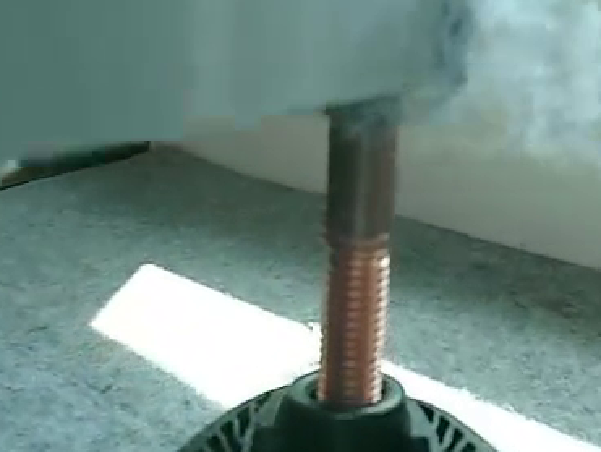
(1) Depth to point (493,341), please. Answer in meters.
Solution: About 0.414 meters
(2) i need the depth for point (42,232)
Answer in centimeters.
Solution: About 60.6 centimeters
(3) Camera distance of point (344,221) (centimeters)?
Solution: About 10.7 centimeters
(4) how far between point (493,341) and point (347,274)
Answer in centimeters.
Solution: About 32.8 centimeters
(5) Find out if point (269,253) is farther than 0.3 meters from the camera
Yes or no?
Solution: Yes
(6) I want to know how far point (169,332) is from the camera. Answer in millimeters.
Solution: About 444 millimeters
